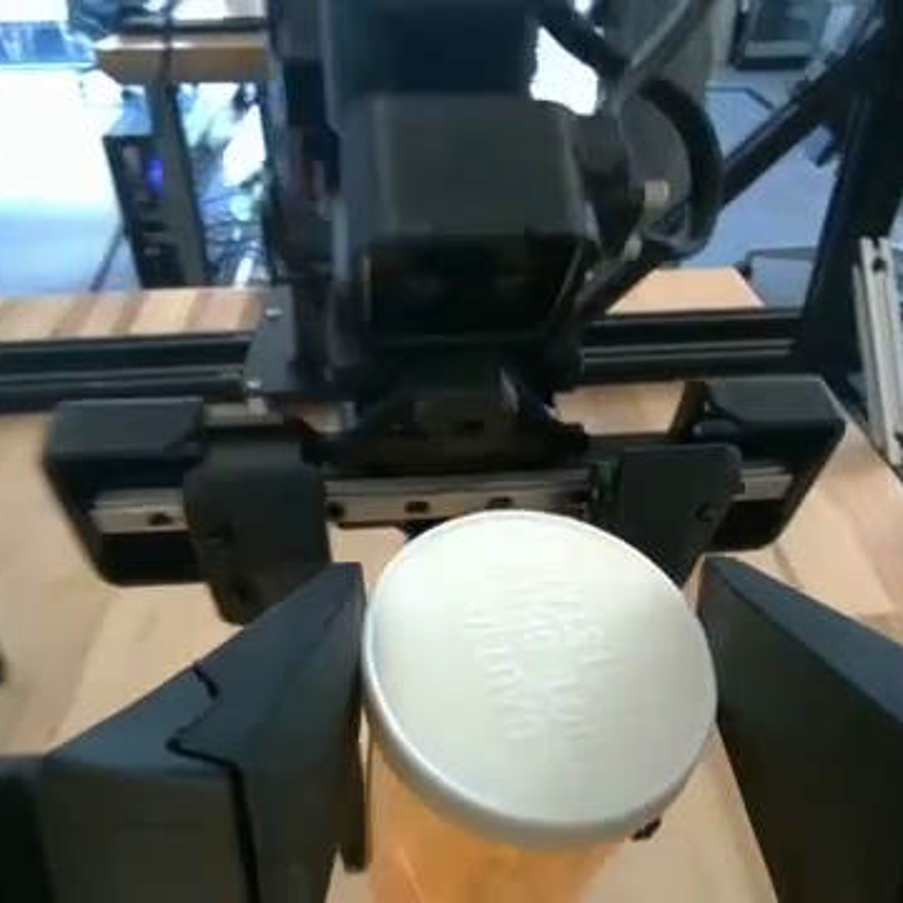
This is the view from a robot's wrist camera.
**Question:** Would the white cap make it through a 2cm-wide passage? Write 1 for yes and 0 for no.
**Answer:** 0

